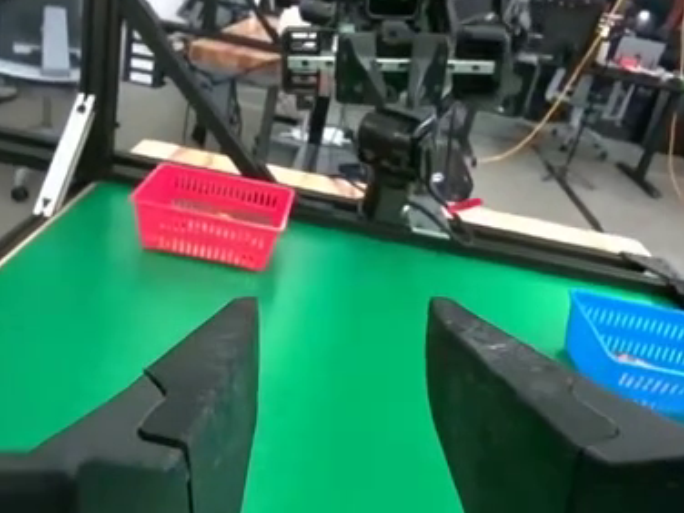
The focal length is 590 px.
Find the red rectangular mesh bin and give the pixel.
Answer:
(206, 226)

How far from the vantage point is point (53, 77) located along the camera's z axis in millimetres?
2218

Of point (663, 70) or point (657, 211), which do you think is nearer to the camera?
point (657, 211)

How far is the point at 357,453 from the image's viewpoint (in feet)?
1.349

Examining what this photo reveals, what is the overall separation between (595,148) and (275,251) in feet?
15.809

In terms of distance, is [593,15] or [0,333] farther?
[593,15]

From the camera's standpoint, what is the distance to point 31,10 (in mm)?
2116

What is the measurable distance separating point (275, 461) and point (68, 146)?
43.6 cm

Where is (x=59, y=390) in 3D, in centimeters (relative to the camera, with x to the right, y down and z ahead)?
(-19.4, 9.2, 39.6)

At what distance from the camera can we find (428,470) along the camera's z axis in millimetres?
413

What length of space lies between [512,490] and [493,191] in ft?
11.868

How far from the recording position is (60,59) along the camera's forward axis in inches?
86.01

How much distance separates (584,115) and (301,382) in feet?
14.947

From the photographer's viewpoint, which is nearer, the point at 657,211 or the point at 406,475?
the point at 406,475

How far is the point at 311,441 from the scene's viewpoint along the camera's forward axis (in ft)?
1.349

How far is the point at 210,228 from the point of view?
0.564 m

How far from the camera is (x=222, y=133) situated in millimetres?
676

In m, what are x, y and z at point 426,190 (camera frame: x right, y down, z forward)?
(0.103, -0.083, 0.743)
